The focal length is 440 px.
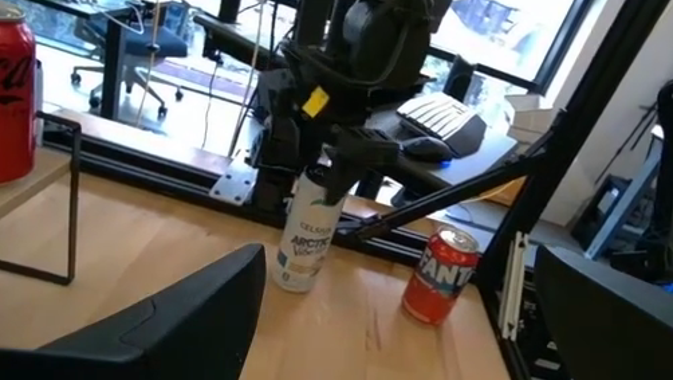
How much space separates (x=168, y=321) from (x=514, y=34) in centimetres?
380.4

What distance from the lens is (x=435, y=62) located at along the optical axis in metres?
3.179

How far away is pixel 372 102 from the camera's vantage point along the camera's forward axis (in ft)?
1.420

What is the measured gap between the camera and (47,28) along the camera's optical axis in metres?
2.827

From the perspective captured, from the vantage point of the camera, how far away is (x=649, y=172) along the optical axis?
247.2 cm

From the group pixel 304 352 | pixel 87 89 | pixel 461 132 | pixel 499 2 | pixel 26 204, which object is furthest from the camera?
pixel 499 2

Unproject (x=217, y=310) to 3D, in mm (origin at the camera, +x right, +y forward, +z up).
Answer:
(-22, 82, -23)

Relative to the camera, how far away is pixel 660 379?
63 mm

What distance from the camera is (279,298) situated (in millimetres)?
524

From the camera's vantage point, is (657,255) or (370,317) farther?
(657,255)

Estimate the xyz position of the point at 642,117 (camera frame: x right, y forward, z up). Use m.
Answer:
(2.365, 3.204, 0.559)

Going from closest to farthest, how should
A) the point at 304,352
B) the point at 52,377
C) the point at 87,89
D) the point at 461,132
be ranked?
the point at 52,377
the point at 304,352
the point at 461,132
the point at 87,89

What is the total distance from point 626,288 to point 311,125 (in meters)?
0.478

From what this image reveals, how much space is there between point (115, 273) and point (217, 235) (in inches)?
5.53

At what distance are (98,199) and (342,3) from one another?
1.352 feet

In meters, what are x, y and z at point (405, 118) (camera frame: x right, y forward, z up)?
(0.165, 1.024, 0.169)

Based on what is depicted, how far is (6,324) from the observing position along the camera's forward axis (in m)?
0.397

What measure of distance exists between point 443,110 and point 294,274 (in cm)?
80.9

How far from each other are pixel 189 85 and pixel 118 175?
2.726 m

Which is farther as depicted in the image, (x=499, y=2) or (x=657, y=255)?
(x=499, y=2)

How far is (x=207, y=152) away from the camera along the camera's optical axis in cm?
76.2

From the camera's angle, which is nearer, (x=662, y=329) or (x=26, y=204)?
(x=662, y=329)

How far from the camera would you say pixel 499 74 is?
343.1 centimetres
